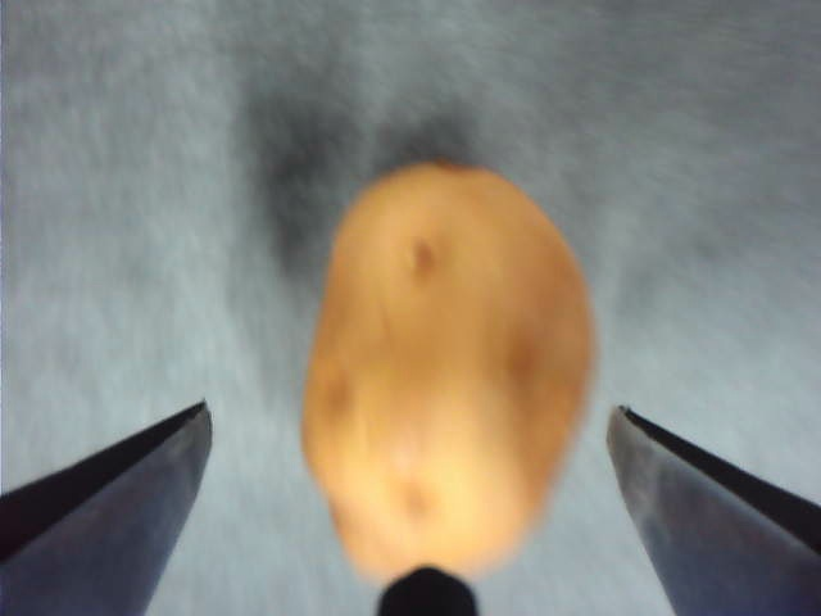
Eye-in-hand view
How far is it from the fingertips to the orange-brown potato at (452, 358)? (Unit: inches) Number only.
1.1
